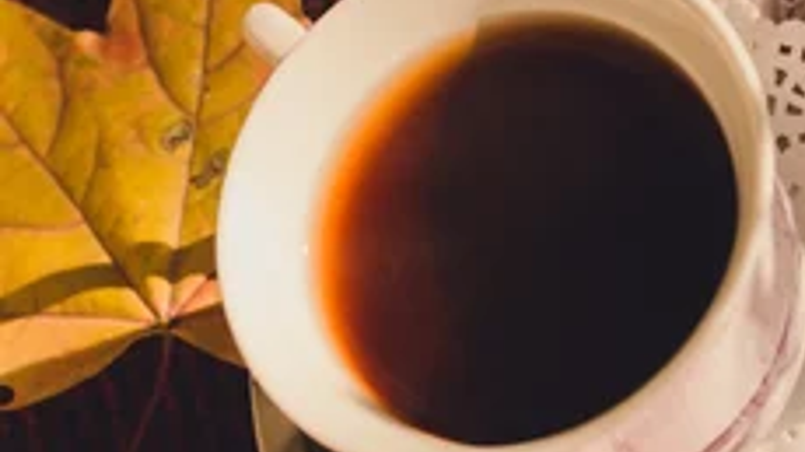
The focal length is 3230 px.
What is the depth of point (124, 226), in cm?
57.1
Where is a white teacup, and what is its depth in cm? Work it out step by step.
Location: (302, 162)
Endpoints: (260, 8), (750, 443)
Size in pixels = √((750 - 260)² + (443 - 8)²) = 655 px
Actual size ≈ 10.2 cm
Depth = focal length × actual size / size in pixels = 3230 × 10.2 / 655 = 50.3 cm
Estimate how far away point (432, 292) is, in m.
0.521
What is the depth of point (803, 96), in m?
0.554
